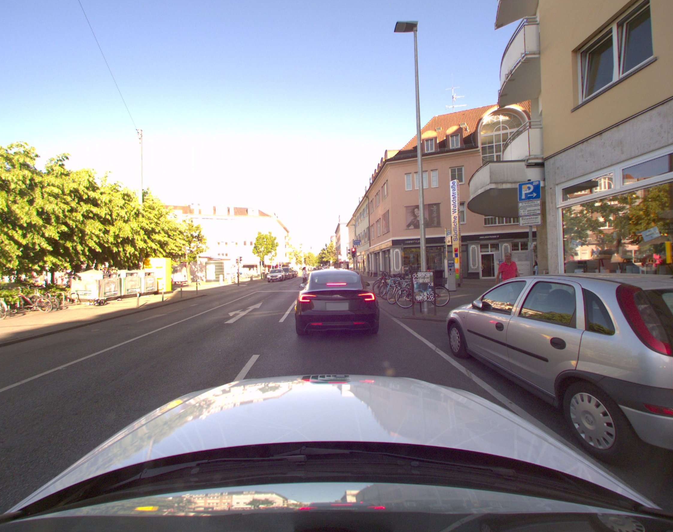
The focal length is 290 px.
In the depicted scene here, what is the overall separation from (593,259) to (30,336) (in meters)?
15.6

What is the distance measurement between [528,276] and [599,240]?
738 centimetres

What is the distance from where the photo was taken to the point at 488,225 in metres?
25.2

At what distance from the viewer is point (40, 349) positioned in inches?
235

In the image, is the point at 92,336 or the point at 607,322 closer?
the point at 607,322

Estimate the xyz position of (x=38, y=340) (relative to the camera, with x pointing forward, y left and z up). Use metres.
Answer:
(6.97, 7.60, -1.87)

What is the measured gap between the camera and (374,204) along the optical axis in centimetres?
3588

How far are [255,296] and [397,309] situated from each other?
29.0 feet

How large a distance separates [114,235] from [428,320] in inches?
667

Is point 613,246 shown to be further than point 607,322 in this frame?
Yes

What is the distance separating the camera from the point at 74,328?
8547mm

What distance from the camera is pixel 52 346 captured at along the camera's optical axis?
20.6 feet

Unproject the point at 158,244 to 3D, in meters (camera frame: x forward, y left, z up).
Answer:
(19.79, 12.60, 1.51)

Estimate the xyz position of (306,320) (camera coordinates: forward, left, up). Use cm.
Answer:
(577, 62, -106)

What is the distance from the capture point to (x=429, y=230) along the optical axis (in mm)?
26651

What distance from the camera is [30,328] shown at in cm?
811

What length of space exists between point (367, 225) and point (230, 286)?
2218 cm

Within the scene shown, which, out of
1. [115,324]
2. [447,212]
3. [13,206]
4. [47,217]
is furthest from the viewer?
[447,212]

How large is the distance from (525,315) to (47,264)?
17.3 m

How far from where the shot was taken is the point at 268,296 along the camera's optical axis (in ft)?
50.8

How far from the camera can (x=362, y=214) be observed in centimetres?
4655

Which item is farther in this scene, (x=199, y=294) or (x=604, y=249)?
(x=199, y=294)

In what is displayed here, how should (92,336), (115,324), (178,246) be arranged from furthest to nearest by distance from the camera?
(178,246), (115,324), (92,336)
